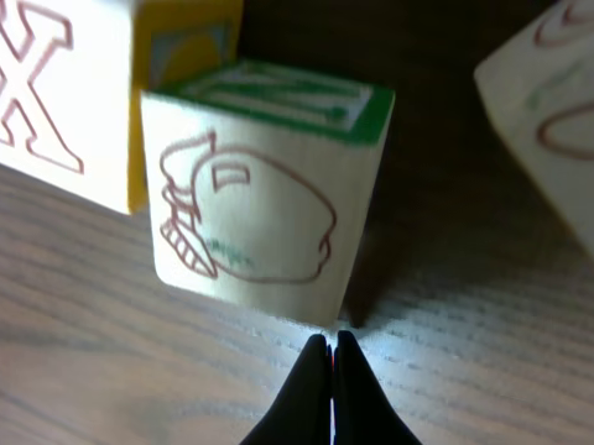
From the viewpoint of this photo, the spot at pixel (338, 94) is 6.1 centimetres away.
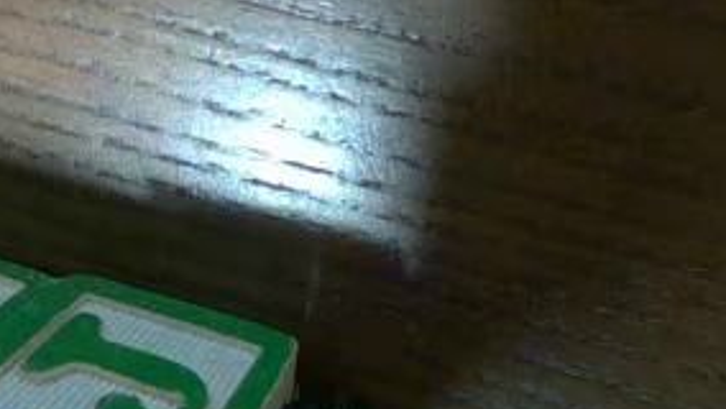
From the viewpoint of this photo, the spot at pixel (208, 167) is 8.9 centimetres away.
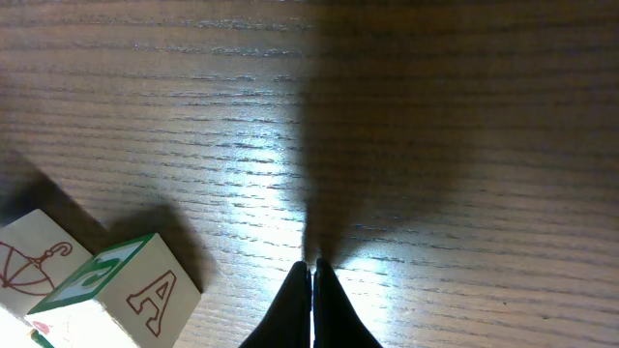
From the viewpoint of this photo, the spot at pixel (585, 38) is 6.2 centimetres away.
